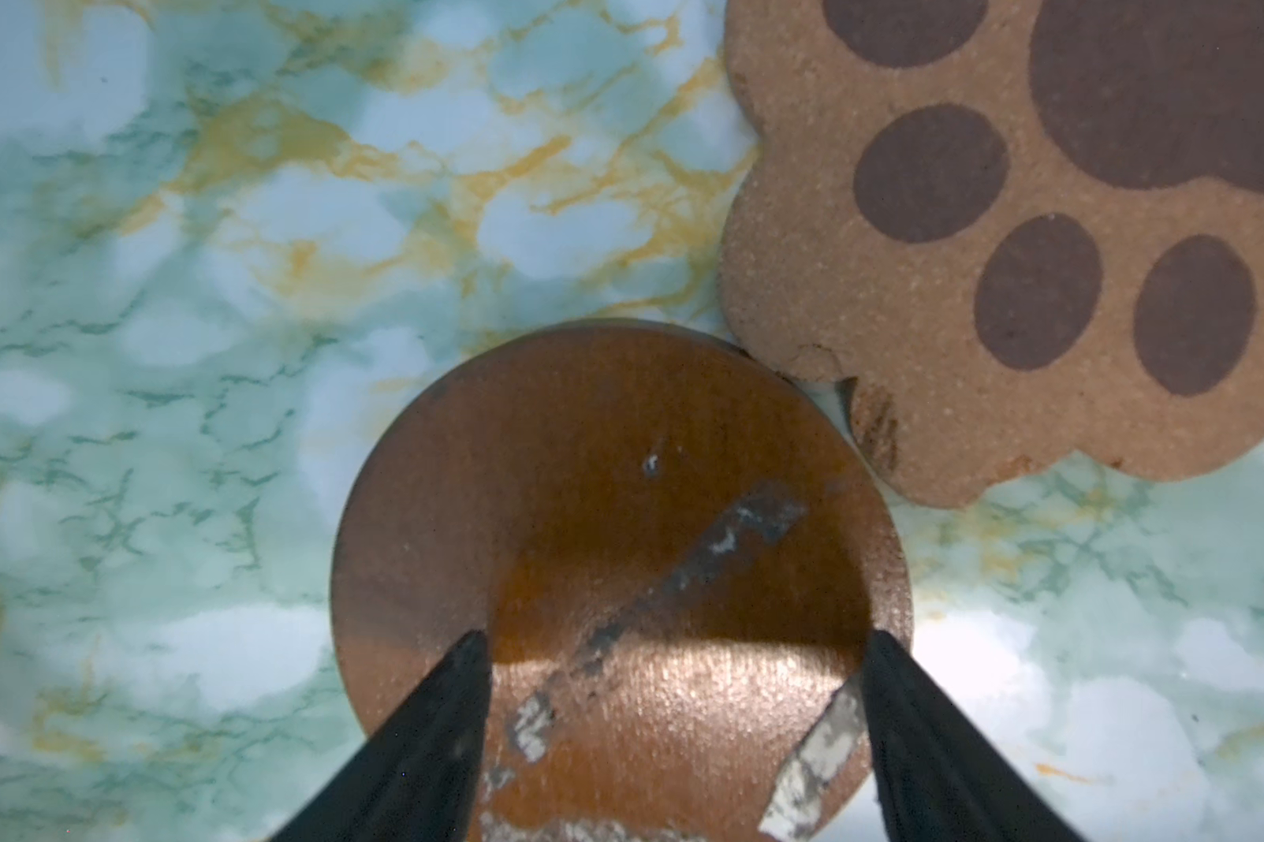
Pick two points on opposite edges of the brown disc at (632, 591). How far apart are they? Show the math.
Physical size ~ 10.8 cm
Edges: (331, 591), (910, 591)
Apparent size = 910 - 331 = 579 px
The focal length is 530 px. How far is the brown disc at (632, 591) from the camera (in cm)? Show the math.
Depth = focal length * physical size / apparent size = 530 * 10.8 / 579 = 9.9 cm
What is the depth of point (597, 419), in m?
0.093
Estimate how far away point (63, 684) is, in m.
0.124
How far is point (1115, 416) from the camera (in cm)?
9.5
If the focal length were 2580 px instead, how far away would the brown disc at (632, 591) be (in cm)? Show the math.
Depth = focal length * physical size / apparent size = 2580 * 10.8 / 579 = 48.1 cm
